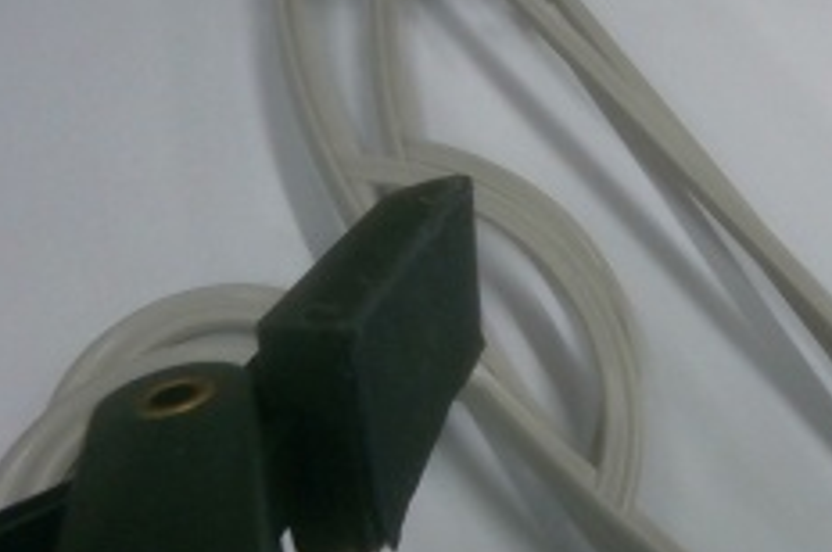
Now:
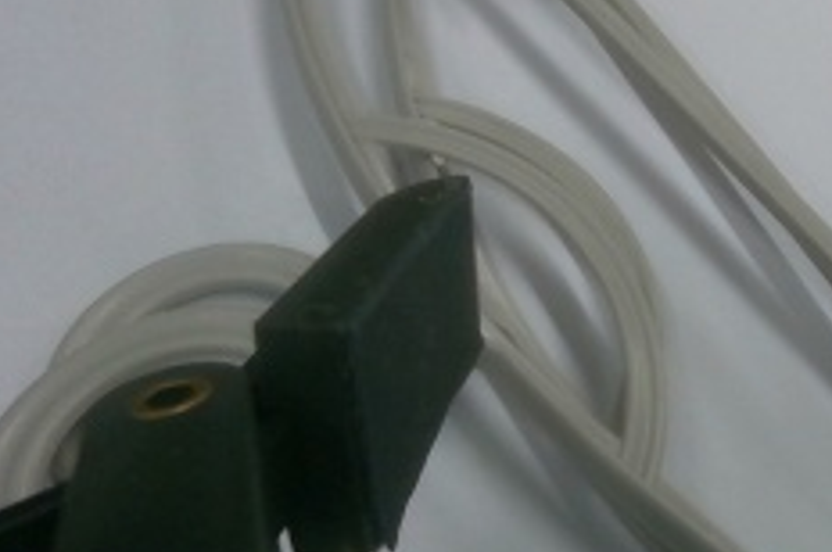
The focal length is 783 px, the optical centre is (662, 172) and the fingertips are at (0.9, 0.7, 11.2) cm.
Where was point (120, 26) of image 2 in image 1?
[119, 70]
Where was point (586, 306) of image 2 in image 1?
[566, 340]
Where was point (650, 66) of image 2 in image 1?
[629, 105]
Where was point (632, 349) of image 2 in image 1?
[611, 382]
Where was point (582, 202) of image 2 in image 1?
[563, 239]
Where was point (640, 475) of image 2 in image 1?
[616, 506]
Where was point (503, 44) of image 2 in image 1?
[490, 86]
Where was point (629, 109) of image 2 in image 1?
[609, 147]
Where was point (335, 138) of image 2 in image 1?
[328, 178]
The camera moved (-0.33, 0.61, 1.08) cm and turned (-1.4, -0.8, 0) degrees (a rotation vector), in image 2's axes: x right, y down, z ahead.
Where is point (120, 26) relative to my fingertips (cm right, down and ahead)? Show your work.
Match in image 1: (119, 70)
Lens distortion: small
With the camera's turn undone = (119, 70) rotated by (1.4, 0.8, 0) degrees = (133, 52)
Disparity in y = 52 − 26 = 26 px
Pixels from centre = 52 − 172 = -120 px
Depth = (focal length × move down − pixels from centre × move ahead) ÷ disparity = (783 × 0.61 − (-120) × 1.08) ÷ 26 = (477.63 − (-129.6)) ÷ 26 = 607.23 ÷ 26 = 23.4 cm
Right of the camera ≈ -16.4 cm
Down from the camera ≈ -4.4 cm
From the fingertips = (right, down, depth) − fingertips = (-16.4, -4.4, 23.4) − (0.9, 0.7, 11.2) = (-17.3, -5.1, 12.2) cm
Would the fingertips close on that exact spot? no
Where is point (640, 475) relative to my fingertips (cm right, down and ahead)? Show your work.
Match in image 1: (616, 506)
Lens distortion: small
With the camera's turn undone = (616, 506) rotated by (1.4, 0.8, 0) degrees = (627, 483)
Disparity in x = 627 − 640 = -13 px
Pixels from centre = 627 − 662 = -35 px
Depth = (focal length × move right − pixels from centre × move ahead) ÷ disparity = (783 × (-0.33) − (-35) × 1.08) ÷ (-13) = (-258.39 − (-37.8)) ÷ (-13) = -220.59 ÷ (-13) = 17.0 cm
Right of the camera = (x − centre x) × depth ÷ focal length = (640 − 662) × 17.0 ÷ 783 = -0.5 cm
Down from the camera = (y − centre y) × depth ÷ focal length = (475 − 172) × 17.0 ÷ 783 = 6.6 cm
From the fingertips = (right, down, depth) − fingertips = (-0.5, 6.6, 17.0) − (0.9, 0.7, 11.2) = (-1.4, 5.9, 5.8) cm
Would the fingertips close on that exact spot? no
